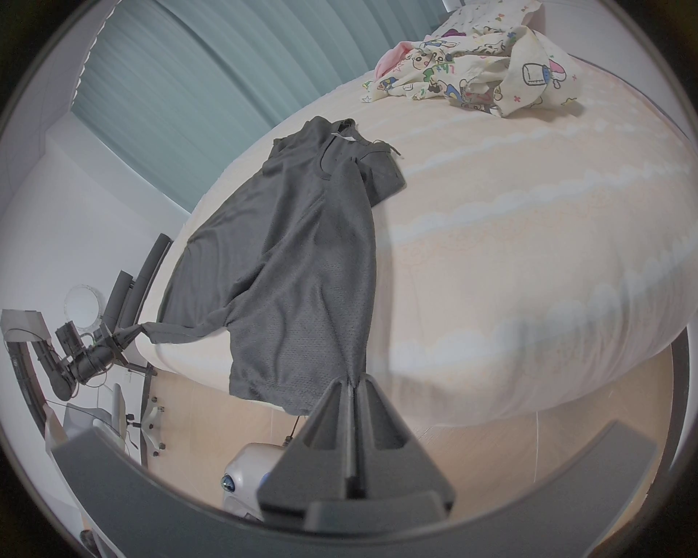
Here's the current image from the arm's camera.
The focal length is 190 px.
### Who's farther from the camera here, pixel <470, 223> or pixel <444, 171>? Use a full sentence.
Of pixel <470, 223> and pixel <444, 171>, the one farther from the camera is pixel <444, 171>.

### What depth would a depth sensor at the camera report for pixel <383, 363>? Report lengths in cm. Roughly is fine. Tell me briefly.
The scene depth at pixel <383, 363> is 9 cm.

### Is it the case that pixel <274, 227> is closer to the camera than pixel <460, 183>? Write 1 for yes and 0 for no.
0

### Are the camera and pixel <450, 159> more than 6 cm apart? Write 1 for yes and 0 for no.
1

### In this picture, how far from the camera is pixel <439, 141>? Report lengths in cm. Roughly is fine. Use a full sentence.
From the viewpoint of this photo, pixel <439, 141> is 15 cm away.

